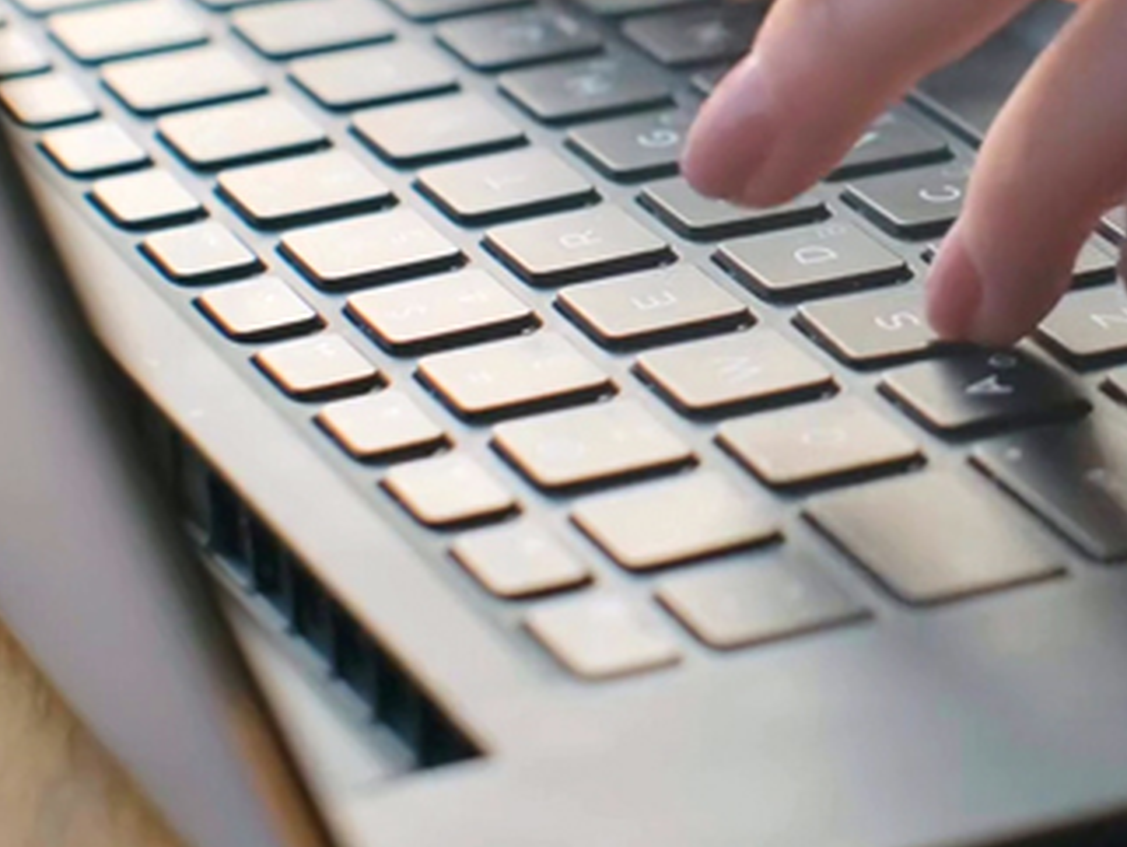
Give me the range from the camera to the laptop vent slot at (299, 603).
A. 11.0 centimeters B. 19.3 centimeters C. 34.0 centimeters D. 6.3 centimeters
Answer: C
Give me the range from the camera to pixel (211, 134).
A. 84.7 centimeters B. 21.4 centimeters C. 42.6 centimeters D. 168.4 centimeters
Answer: C
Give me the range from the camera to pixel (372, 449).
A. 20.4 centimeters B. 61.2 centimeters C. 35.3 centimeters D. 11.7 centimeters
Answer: C
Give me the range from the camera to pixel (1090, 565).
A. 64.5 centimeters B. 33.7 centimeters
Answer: B
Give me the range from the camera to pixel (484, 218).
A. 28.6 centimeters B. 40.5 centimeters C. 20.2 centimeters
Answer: B
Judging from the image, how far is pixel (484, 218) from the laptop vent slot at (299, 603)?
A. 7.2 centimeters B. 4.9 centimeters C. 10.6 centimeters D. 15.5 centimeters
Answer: A
